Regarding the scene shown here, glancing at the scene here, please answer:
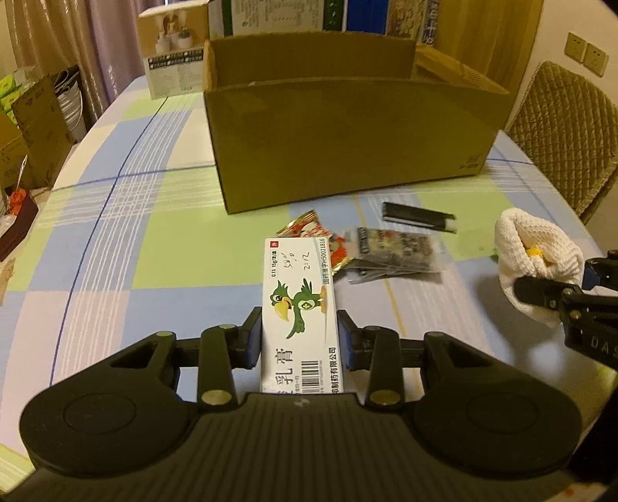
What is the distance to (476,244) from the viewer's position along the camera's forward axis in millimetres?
263

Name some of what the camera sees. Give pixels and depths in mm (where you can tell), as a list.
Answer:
- red snack packet (309, 231)
- white medicine box (299, 308): 144 mm
- wicker chair (563, 130)
- cloth (537, 251): 147 mm
- grey foil packet (393, 254): 222 mm
- black lighter (420, 215): 274 mm

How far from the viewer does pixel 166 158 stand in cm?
33.9

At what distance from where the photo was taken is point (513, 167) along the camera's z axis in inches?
14.49

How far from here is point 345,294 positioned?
0.225 metres

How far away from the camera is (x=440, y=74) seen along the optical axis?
34.0 cm

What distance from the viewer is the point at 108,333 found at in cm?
19.0

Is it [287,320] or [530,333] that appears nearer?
[287,320]

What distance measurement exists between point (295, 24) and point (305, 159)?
32.1cm

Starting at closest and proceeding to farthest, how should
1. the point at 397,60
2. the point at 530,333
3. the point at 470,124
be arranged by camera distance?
the point at 530,333 → the point at 470,124 → the point at 397,60

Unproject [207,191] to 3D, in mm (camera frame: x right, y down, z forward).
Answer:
(-104, -59, 300)

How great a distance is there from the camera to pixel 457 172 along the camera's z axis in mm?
324

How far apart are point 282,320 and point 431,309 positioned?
5.52 inches

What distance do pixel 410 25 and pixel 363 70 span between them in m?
0.236

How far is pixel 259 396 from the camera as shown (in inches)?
2.39

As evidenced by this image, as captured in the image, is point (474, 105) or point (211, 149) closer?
point (474, 105)

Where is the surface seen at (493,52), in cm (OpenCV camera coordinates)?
(62.2, -62.5, 61.7)

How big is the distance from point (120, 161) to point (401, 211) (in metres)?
0.372
